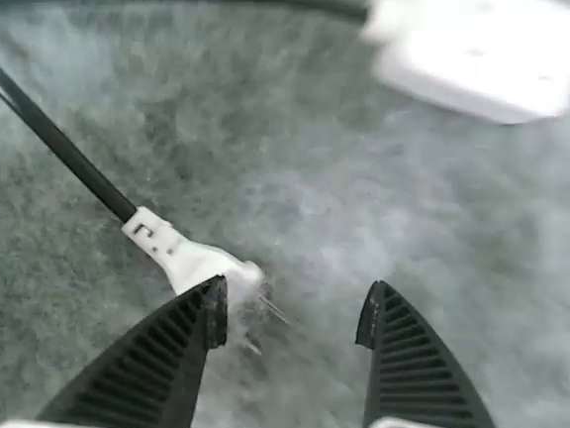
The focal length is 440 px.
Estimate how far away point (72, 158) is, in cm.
12.9
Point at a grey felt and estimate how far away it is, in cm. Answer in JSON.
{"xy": [243, 122], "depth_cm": 13.2}
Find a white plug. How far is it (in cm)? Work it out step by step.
Location: (190, 263)
Opposite edges: (122, 231), (252, 297)
Size in pixels = √((252 − 122)² + (297 − 231)²) = 146 px
Real size ≈ 4.3 cm
Depth = focal length × real size / size in pixels = 440 × 4.3 / 146 = 13.0 cm
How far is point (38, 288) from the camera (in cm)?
13.3
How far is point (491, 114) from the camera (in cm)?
13.0
